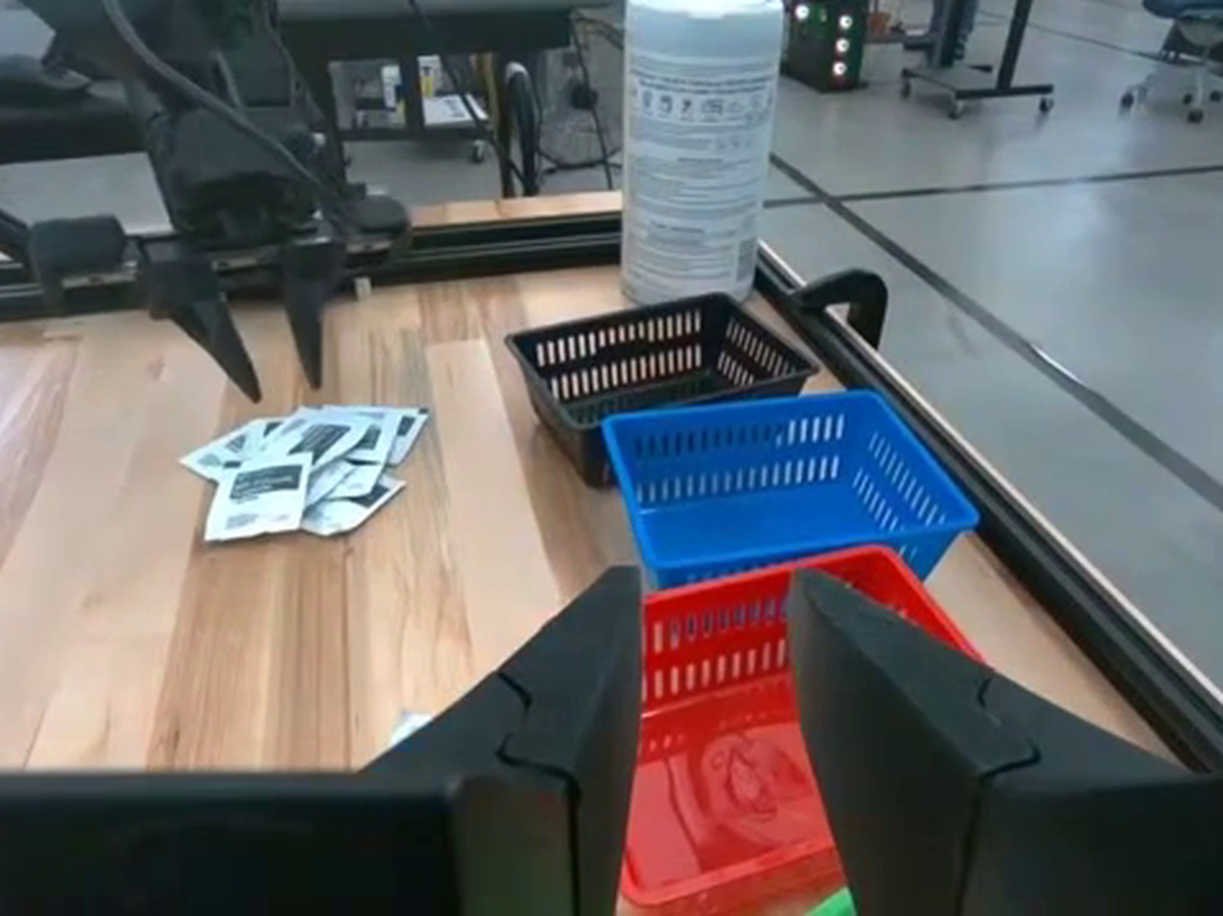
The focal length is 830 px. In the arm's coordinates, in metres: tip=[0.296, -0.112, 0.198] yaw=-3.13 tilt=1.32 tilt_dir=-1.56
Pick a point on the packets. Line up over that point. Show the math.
Packets: pixel (305, 466)
Where the gripper would land: below the image
Error right in the image ≈ -0.192 m
Error up in the image ≈ 0.299 m
Image right, in the arm's axes = (cos(yaw), sin(yaw)) = (cos(-3.13), sin(-3.13)) = (-1.000, -0.012)
Image up, in the arm's axes = (-sin(yaw), cos(yaw)) = (0.012, -1.000)
Move = error right * image right + error up * image up = -0.192 * (-1.000, -0.012) + 0.299 * (0.012, -1.000) = (0.196, -0.297) m
Goal = tip + move = (0.296, -0.112) + (0.196, -0.297) = (0.492, -0.409) m
Distance to move = sqrt(0.196^2 + (-0.297)^2) = 0.356 m
Lined up before the move (within 0.02 m)? 0.356 >= 0.02, so no
